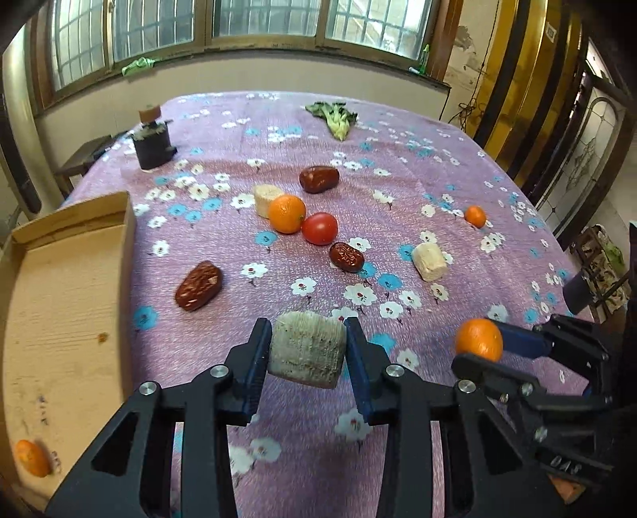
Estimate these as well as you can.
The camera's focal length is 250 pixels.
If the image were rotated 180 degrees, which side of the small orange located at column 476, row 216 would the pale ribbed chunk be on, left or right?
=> right
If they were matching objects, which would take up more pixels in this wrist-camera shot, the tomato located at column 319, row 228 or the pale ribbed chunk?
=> the pale ribbed chunk
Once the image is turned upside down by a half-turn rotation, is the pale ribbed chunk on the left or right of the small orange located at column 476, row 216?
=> right
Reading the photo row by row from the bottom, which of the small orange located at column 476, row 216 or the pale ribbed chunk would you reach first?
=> the pale ribbed chunk
